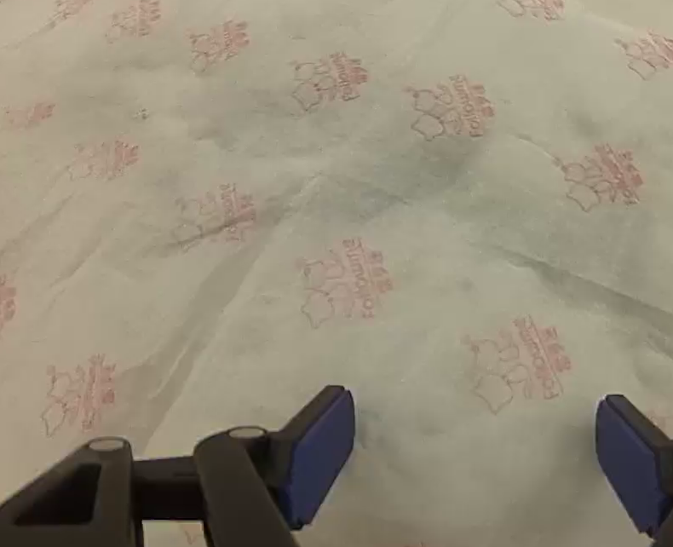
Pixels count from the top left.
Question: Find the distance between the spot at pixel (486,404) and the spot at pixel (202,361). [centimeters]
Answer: 8.4 cm.

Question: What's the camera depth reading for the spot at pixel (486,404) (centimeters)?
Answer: 16.6 cm.

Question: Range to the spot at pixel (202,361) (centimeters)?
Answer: 18.6 cm.

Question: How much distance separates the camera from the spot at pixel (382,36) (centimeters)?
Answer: 24.2 cm.

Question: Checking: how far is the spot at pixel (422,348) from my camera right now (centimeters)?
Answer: 17.7 cm.

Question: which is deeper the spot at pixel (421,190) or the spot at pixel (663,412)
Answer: The spot at pixel (421,190).

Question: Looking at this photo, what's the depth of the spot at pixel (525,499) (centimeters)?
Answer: 15.2 cm.

